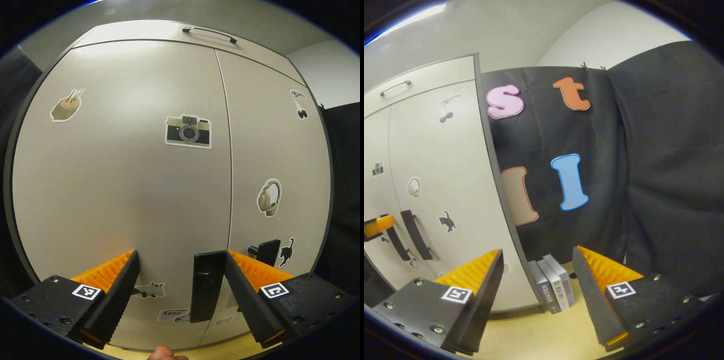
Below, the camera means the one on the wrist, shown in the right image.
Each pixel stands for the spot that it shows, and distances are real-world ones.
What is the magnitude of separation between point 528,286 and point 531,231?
354 mm

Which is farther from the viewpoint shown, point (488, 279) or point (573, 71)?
point (573, 71)

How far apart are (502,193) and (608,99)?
90.9 cm

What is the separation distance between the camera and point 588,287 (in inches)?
3.46

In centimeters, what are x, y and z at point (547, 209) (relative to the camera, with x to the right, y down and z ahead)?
(1.6, 15.4, 72.2)

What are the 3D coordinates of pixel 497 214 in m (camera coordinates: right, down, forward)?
(-0.104, 0.088, 0.340)

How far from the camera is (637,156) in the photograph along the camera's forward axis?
2.440 ft

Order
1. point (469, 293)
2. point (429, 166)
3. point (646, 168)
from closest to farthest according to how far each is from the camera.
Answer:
1. point (469, 293)
2. point (429, 166)
3. point (646, 168)

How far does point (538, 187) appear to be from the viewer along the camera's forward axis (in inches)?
28.06

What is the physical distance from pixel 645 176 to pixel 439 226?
2.843ft

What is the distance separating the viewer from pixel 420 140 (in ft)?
0.943

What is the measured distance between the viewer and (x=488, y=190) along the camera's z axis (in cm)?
33.5

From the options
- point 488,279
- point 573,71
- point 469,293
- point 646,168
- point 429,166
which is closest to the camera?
point 469,293

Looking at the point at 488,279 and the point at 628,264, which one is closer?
the point at 488,279

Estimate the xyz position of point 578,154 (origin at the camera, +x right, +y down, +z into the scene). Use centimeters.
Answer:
(16.6, -13.9, 74.6)

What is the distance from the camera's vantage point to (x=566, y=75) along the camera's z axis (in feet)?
2.735

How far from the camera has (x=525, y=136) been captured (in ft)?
2.336

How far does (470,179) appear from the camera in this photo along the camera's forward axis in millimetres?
324

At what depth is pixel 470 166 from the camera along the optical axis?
0.324 meters

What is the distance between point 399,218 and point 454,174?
20.8 centimetres

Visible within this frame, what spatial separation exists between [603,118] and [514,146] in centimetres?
51.8

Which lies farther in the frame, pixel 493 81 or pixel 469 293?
pixel 493 81

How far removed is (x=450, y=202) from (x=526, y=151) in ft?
1.517
